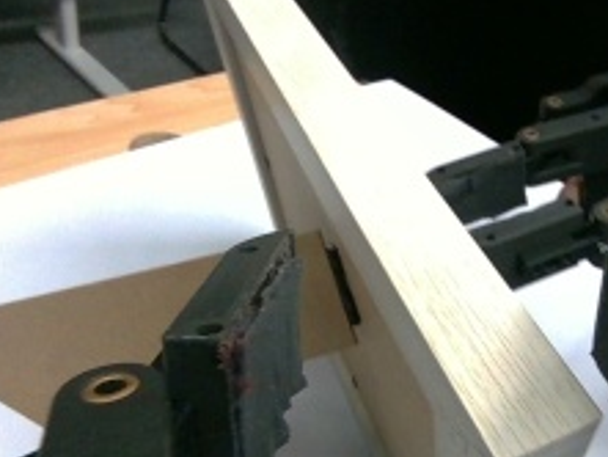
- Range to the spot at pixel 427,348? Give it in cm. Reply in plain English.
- The spot at pixel 427,348 appears at a camera distance of 9.8 cm.
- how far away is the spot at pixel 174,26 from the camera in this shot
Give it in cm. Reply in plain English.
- In camera coordinates, the spot at pixel 174,26 has a depth of 201.0 cm.
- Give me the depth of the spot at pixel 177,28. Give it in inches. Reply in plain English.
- The spot at pixel 177,28 has a depth from the camera of 78.8 in.
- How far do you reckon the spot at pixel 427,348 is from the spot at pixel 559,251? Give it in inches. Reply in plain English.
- The Euclidean distance from the spot at pixel 427,348 to the spot at pixel 559,251 measures 3.5 in.
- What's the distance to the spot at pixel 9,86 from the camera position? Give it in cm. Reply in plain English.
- In this image, the depth of the spot at pixel 9,86 is roughly 160.9 cm.
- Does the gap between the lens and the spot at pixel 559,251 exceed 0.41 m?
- No.
